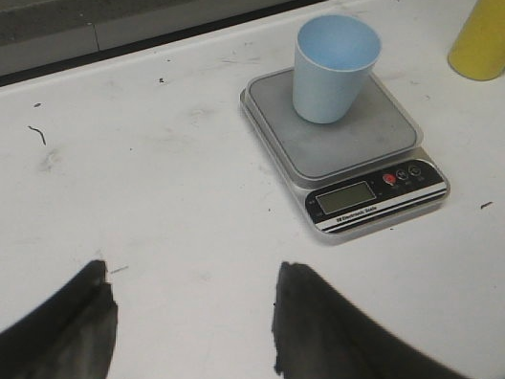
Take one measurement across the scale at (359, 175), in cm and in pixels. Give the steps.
Real size ~ 14.7 cm
Edges: (284, 178), (403, 110)
Size in pixels = sqrt((403 - 284)**2 + (178 - 110)**2) = 137 px
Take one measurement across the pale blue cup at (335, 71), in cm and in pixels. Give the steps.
Real size ~ 6.8 cm
Edges: (295, 51), (362, 84)
Size in pixels = sqrt((362 - 295)**2 + (84 - 51)**2) = 75 px
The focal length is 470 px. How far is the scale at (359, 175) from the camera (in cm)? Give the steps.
Distance from the camera = focal length * real size / size in pixels = 470 * 14.7 / 137 = 50.4 cm
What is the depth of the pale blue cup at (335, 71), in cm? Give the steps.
Distance from the camera = focal length * real size / size in pixels = 470 * 6.8 / 75 = 42.6 cm
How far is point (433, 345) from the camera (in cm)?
38.8
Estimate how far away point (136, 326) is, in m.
0.399
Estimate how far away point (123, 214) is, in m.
0.462
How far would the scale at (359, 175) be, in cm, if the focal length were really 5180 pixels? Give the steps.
Distance from the camera = focal length * real size / size in pixels = 5180 * 14.7 / 137 = 555.8 cm
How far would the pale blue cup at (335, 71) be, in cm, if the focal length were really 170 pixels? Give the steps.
Distance from the camera = focal length * real size / size in pixels = 170 * 6.8 / 75 = 15.4 cm
